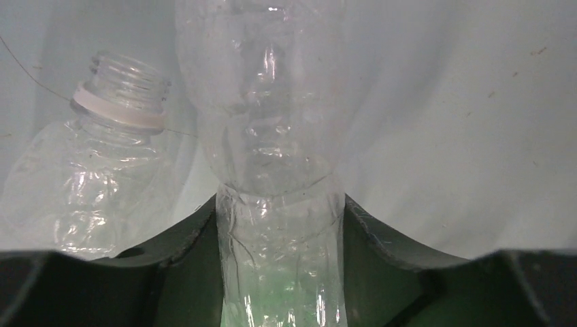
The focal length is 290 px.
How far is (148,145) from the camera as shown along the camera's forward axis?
14.6 cm

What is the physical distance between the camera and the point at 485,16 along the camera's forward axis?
145 millimetres

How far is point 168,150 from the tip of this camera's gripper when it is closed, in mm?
65

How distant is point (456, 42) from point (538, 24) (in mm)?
44

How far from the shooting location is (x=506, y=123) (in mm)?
166

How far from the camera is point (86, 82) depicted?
133 millimetres

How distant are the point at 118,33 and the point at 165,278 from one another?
4.61 inches

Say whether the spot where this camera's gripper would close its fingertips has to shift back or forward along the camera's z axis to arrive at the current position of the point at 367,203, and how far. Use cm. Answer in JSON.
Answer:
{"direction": "forward", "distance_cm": 2.5}

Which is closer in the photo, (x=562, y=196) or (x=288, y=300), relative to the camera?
(x=288, y=300)

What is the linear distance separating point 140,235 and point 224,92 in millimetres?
92

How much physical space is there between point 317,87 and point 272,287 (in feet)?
0.32

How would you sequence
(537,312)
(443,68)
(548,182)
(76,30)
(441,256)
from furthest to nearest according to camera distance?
1. (548,182)
2. (443,68)
3. (76,30)
4. (441,256)
5. (537,312)

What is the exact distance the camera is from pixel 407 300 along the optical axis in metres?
0.06

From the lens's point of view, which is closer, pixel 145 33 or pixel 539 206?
pixel 145 33

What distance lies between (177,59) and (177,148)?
0.04 m

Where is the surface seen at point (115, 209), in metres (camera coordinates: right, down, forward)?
(-0.091, 0.023, 0.150)

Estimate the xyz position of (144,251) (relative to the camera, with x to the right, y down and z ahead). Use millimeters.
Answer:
(-40, 24, 79)

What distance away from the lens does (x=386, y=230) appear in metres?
0.10

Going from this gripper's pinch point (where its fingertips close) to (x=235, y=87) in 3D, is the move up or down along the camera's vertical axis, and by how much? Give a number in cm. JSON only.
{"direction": "up", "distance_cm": 5.3}

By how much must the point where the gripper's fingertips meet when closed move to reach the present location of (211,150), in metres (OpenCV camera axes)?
(-0.038, -0.025, 0.001)

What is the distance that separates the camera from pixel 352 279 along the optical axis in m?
0.11

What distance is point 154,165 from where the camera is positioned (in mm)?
151

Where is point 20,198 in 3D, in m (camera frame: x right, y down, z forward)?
(-0.133, 0.017, 0.143)

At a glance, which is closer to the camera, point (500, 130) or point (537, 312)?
point (537, 312)

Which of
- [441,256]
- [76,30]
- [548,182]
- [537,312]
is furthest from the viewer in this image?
[548,182]

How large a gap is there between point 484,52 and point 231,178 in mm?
145

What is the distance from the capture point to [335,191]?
157mm
